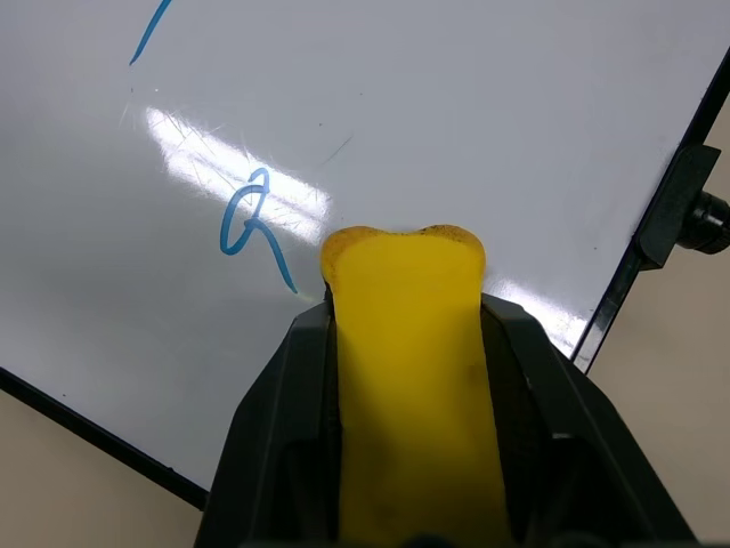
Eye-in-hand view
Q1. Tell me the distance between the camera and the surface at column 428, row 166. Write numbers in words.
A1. twelve centimetres

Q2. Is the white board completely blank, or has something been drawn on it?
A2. Drawn on, with blue marks

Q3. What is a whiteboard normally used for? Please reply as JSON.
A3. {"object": "whiteboard", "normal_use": "writing and drawing with erasable markers"}

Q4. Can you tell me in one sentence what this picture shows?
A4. A yellow piece with a rounded, notched end, flanked by dark gripper parts, is in front of a tilted white board that has blue marks on it and a black edge.

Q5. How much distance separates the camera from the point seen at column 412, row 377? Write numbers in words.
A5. eight centimetres

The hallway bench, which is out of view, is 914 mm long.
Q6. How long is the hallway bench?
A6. 914 mm

